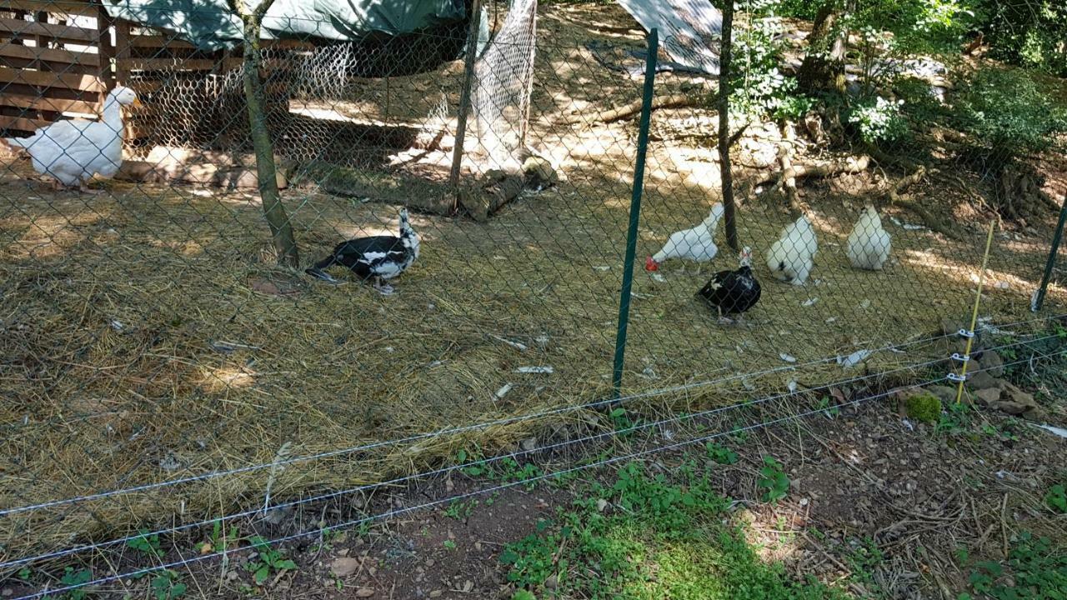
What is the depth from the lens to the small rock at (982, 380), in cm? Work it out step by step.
Opposite edges: (966, 383), (999, 380)
Real size across the view ≈ 20.6 cm
Size in pixels = √((999 − 966)² + (383 − 380)²) = 33 px
Focal length ≈ 740 px
Distance = focal length × real size ÷ size in pixels = 740 × 20.6 ÷ 33 = 461.9 cm
